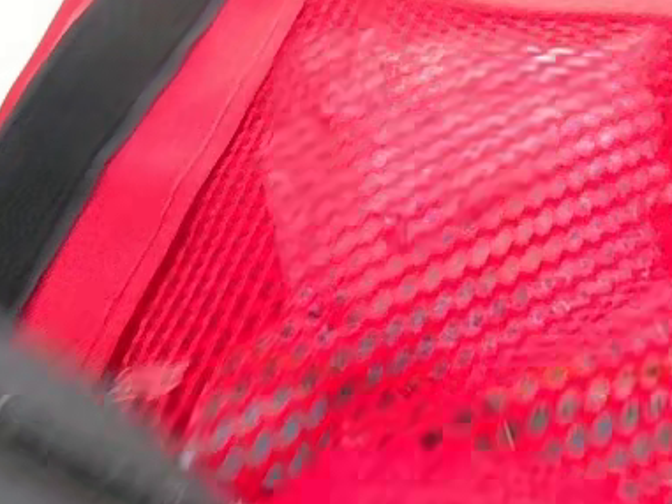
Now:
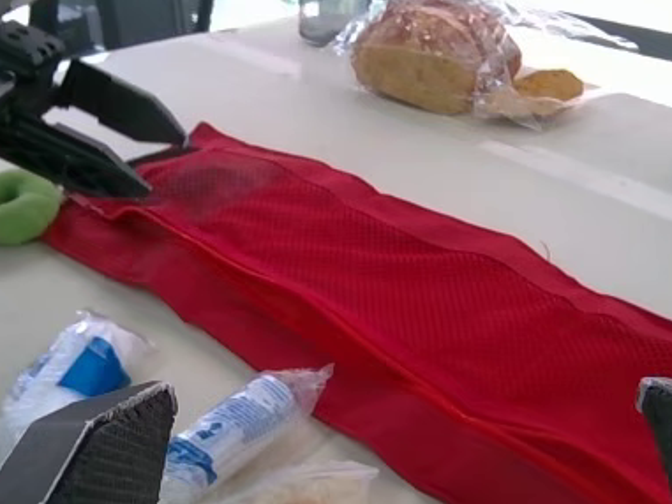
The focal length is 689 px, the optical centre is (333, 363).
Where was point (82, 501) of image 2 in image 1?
on the gripper
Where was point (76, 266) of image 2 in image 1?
out of view
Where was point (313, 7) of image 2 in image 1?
out of view
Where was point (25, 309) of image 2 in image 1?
out of view
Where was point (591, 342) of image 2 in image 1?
out of view
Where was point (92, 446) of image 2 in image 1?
on the gripper
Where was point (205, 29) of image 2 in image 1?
out of view
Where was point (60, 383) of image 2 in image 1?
out of view
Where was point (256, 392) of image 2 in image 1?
out of view
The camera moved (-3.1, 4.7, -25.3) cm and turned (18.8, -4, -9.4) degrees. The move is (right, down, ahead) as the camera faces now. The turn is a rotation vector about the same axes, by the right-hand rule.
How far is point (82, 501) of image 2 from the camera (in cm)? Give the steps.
In image 1: it moves with the camera, so can't triangulate
Depth ≈ 7.0 cm
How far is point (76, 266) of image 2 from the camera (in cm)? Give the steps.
In image 1: out of view, so can't triangulate
Depth ≈ 41.1 cm
